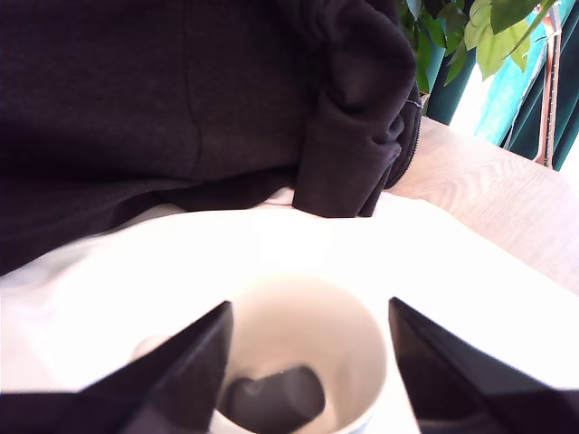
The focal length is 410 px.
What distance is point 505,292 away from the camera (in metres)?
0.328

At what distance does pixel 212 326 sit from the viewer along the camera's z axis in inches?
4.34

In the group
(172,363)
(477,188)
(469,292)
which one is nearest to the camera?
(172,363)

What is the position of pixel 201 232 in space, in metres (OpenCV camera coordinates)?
(-0.077, 0.015, 0.345)

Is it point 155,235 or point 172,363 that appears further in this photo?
point 155,235

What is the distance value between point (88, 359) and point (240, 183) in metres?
0.200

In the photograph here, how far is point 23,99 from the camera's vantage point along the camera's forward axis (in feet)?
0.812

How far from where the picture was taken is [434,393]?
0.096m

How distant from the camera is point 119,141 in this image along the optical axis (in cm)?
29.2

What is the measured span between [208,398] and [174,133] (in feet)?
0.794

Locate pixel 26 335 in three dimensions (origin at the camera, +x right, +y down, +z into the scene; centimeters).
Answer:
(-15.7, 7.2, 24.3)

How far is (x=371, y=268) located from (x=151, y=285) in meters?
0.169

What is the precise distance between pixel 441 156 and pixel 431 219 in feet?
0.675

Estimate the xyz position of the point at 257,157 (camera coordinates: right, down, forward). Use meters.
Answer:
(-0.033, -0.053, 0.377)

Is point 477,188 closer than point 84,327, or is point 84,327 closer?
point 84,327

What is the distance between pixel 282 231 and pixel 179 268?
97mm

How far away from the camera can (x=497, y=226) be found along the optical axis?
433 millimetres

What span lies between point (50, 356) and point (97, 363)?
27 millimetres

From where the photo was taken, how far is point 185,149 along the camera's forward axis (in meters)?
0.325

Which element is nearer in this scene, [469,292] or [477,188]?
[469,292]

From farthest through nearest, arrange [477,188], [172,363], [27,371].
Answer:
[477,188] → [27,371] → [172,363]

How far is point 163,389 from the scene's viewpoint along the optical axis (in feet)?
0.275

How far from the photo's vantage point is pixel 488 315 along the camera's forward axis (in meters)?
0.303
